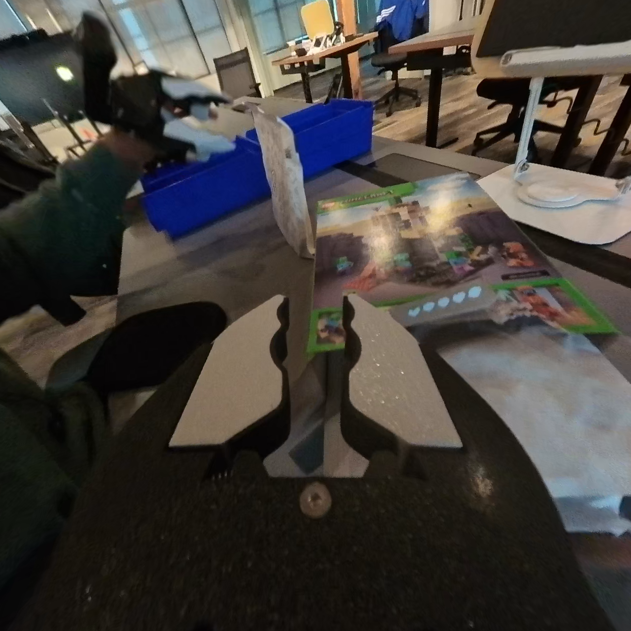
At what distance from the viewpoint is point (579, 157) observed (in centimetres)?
173.7

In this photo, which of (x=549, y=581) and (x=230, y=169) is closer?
(x=549, y=581)

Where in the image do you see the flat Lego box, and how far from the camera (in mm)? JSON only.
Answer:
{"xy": [427, 252], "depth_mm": 241}

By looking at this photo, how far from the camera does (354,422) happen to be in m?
0.071

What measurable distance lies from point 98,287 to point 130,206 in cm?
33.7

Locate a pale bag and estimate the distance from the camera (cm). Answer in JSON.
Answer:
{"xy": [546, 427], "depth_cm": 15.0}

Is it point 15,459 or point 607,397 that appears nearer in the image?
point 607,397

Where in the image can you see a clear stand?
[546, 204]

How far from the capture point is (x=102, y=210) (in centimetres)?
41.1

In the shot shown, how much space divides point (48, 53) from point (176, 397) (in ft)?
24.404

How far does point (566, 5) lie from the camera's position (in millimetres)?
293

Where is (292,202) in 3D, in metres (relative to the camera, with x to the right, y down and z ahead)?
(-0.032, -0.158, 0.371)

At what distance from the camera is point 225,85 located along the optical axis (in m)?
3.104

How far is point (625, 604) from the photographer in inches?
5.77

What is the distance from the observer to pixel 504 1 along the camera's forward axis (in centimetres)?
33.8

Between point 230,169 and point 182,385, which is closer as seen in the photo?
point 182,385

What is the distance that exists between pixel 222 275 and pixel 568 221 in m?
0.516

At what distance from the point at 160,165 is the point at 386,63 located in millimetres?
3644

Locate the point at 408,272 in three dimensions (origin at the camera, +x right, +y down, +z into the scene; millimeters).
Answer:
(80, -37, 230)

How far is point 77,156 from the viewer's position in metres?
0.384

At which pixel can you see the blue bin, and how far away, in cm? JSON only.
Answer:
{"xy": [211, 201], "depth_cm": 59.6}
